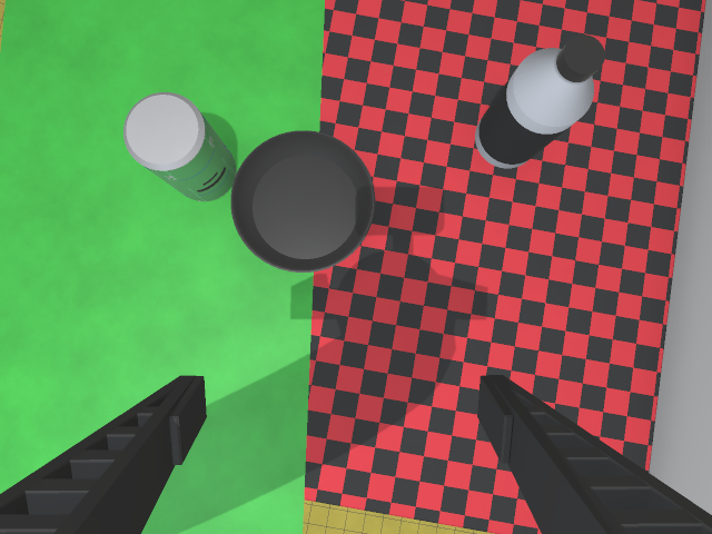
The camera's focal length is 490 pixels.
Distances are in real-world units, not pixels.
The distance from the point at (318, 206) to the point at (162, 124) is 17.3 centimetres.
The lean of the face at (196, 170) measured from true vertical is 0 deg.
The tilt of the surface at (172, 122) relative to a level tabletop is 0 deg.
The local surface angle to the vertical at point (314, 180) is 90 deg.
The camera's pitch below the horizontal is 85 deg.
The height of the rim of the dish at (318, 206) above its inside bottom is 2.8 centimetres.
